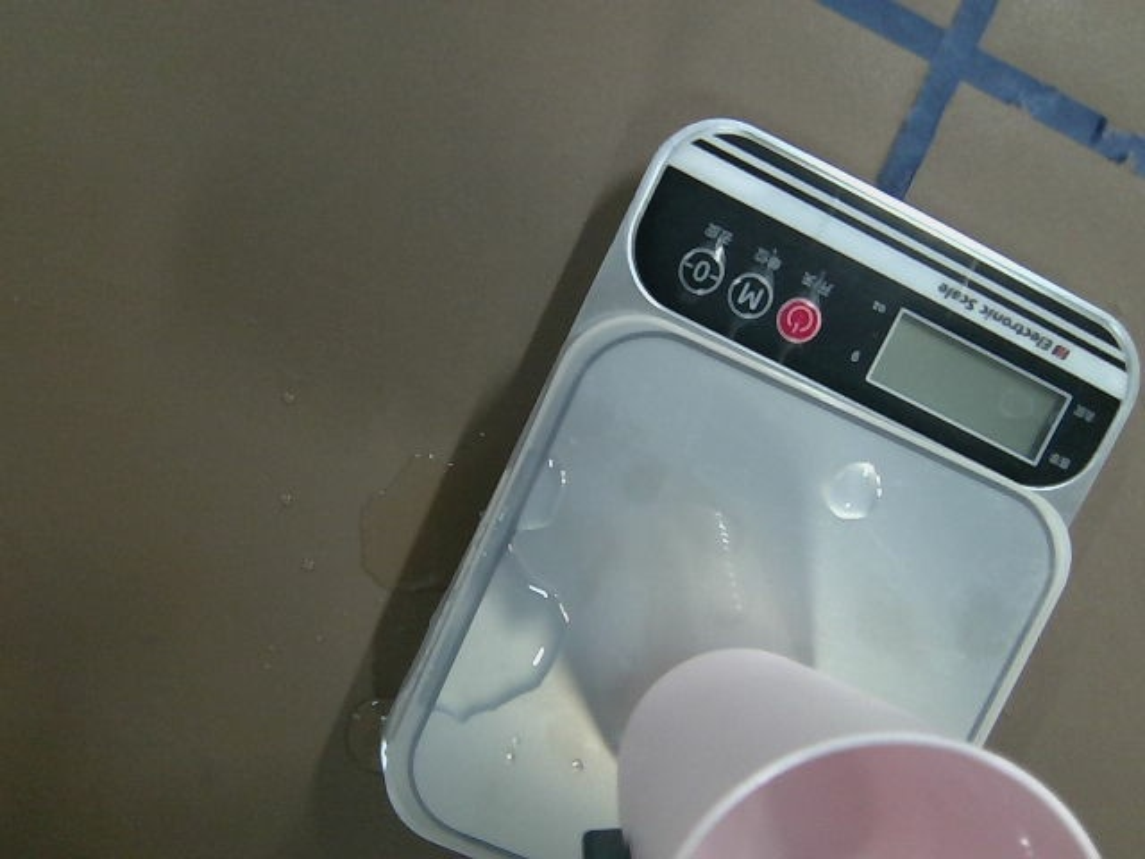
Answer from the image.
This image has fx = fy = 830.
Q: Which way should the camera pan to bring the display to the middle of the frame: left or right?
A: right
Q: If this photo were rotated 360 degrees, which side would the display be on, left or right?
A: right
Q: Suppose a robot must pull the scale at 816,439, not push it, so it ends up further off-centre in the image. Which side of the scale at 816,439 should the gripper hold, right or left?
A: right
